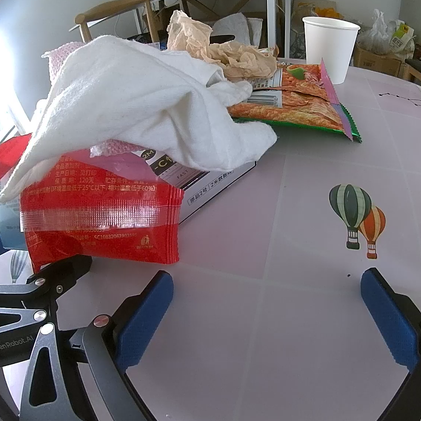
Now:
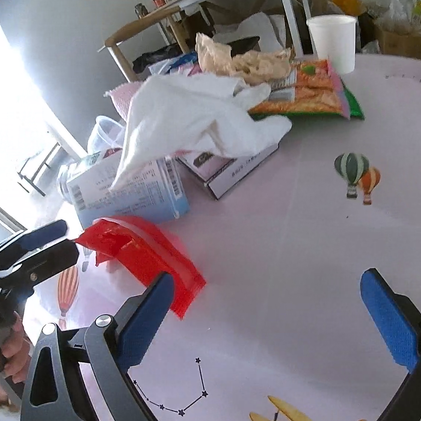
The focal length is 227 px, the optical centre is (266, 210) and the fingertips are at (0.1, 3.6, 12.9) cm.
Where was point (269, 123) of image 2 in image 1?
[250, 129]
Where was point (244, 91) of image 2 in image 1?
[221, 84]
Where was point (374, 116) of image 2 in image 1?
[368, 140]
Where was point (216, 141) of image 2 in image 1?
[180, 136]
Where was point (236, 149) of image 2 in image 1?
[207, 157]
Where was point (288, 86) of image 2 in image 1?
[273, 88]
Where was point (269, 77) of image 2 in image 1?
[249, 74]
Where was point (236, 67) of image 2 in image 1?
[213, 56]
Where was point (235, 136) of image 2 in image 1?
[209, 134]
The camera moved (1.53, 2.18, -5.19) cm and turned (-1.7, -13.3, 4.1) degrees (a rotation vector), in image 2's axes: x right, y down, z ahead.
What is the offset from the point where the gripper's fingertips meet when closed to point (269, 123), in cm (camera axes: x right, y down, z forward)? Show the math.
Same point in image 1: (250, 129)
Lens distortion: small
With the camera's turn undone = (250, 129) rotated by (1.7, 13.3, -4.1) degrees = (297, 120)
Parallax in x = 297 - 269 = 28 px
Pixels from centre = 297 - 266 = 31 px
Depth = (focal length × move right - pixels from centre × move ahead) / parallax = (227 × 1.53 - 31 × (-5.19)) / 28 = (347.31 - (-160.89)) / 28 = 508.2 / 28 = 18.1 cm
Right of the camera ≈ 0.2 cm
Down from the camera ≈ -7.3 cm
Offset = (right, down, depth) - fingertips = (0.2, -7.3, 18.1) - (0.1, 3.6, 12.9) = (0.1, -10.9, 5.2) cm
Is that point where the fingertips would close? no
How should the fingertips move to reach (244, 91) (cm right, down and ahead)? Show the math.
Same point in image 1: (221, 84)
Lens distortion: too large to triangulate
Depth ≈ 19.0 cm
Right of the camera ≈ -2.0 cm
Down from the camera ≈ -11.0 cm
Offset = (right, down, depth) - fingertips = (-2.0, -11.0, 19.0) - (0.1, 3.6, 12.9) = (-2.1, -14.6, 6.1) cm
Is that point where the fingertips would close? no
